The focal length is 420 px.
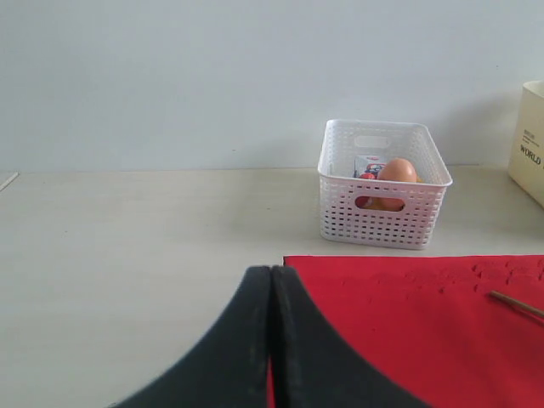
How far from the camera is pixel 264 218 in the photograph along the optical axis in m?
0.557

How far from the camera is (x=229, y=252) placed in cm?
48.5

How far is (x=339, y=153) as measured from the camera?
65.8 centimetres

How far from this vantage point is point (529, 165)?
58.6 cm

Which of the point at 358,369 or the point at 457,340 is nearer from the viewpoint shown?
the point at 358,369

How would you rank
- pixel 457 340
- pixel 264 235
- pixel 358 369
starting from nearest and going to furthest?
pixel 358 369 → pixel 457 340 → pixel 264 235

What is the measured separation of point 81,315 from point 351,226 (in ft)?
0.976

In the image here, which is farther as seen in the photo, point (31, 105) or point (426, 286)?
point (31, 105)

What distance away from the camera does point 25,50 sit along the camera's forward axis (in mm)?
612

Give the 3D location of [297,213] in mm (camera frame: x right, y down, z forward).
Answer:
(37, 39, 567)

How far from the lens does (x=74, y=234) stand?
0.524m

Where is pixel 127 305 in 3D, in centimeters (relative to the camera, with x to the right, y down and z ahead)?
(-13.9, 11.7, 41.0)

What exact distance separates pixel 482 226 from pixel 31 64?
66.5cm

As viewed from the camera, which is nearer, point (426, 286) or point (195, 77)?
point (426, 286)

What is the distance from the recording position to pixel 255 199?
606 mm

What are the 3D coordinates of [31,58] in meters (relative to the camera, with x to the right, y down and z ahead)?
(-0.348, -0.185, 0.618)

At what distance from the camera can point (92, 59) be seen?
62.1 cm

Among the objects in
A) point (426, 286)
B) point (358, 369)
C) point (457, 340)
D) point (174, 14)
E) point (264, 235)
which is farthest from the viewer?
point (174, 14)

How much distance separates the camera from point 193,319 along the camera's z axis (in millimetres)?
392

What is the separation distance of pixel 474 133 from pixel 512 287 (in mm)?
328

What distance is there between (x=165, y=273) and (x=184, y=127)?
0.287 meters

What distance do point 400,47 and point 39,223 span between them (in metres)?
0.557

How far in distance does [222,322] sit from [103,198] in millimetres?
577
